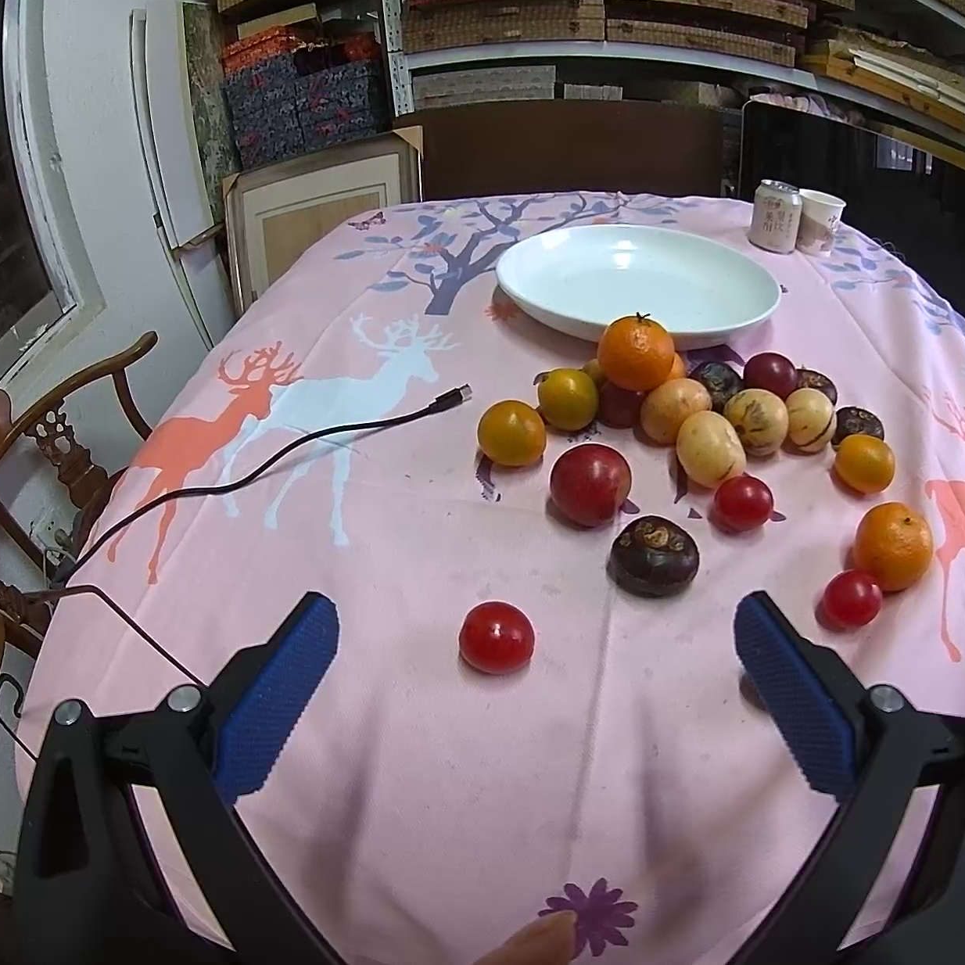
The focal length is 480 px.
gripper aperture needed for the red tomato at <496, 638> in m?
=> It measures about 0.030 m.
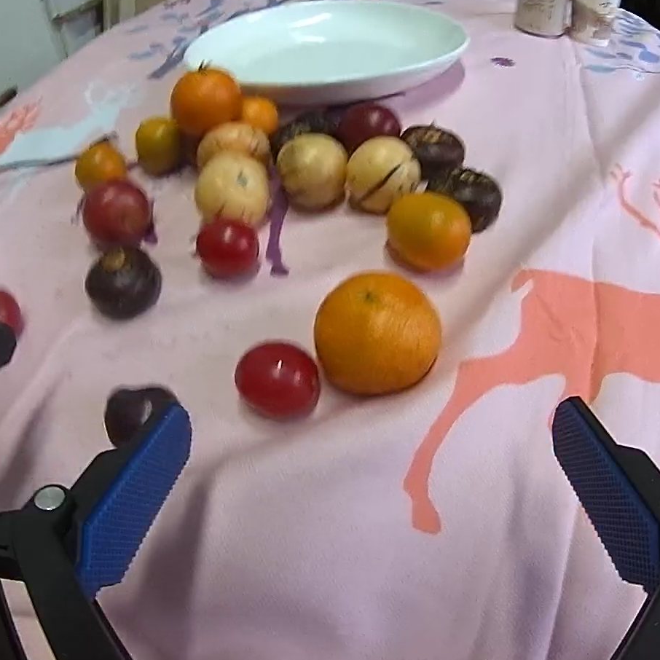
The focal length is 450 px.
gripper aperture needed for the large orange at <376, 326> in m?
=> It measures about 0.045 m.
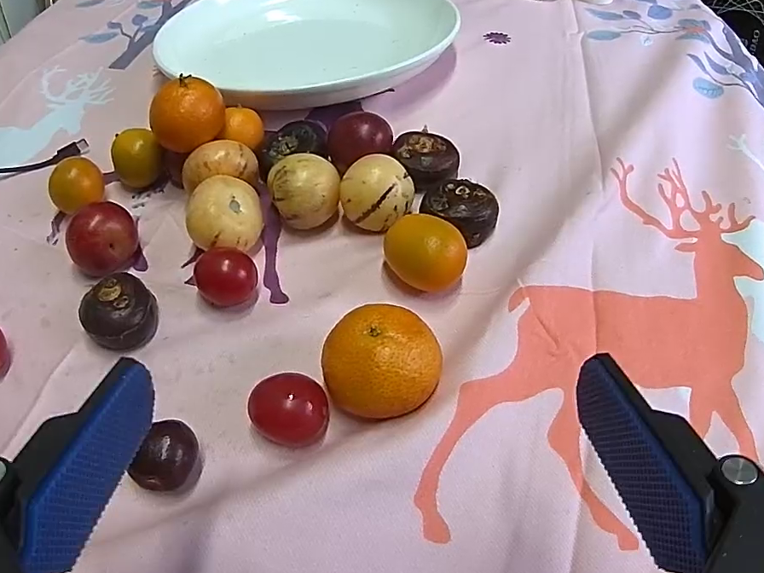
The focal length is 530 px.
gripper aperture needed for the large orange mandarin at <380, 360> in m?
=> It measures about 0.047 m.
